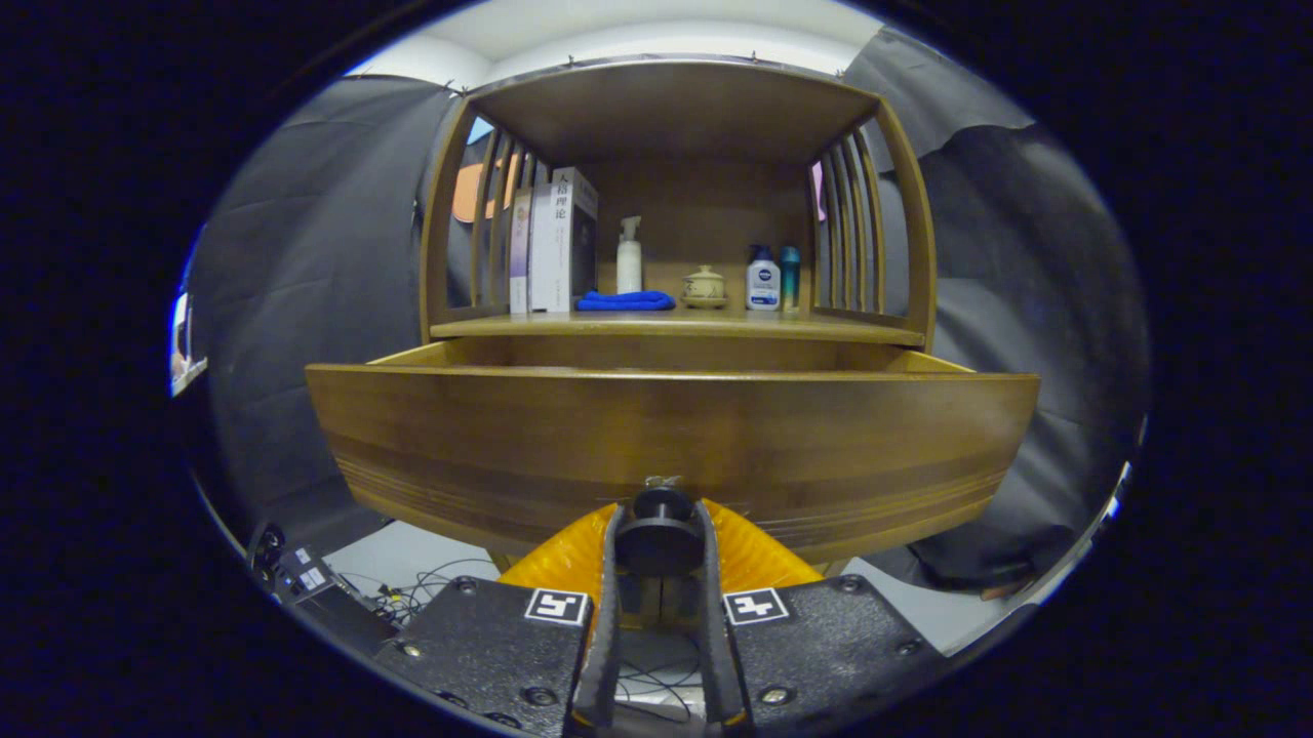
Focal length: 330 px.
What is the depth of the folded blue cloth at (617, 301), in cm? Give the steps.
Physical size ≈ 14.4 cm
Edge pixels: (579, 301), (675, 301)
Apparent size = 675 - 579 = 96 px
Distance = focal length * physical size / apparent size = 330 * 14.4 / 96 = 49.5 cm
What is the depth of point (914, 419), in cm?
12.7
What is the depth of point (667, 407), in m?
0.13
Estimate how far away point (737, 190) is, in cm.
54.1
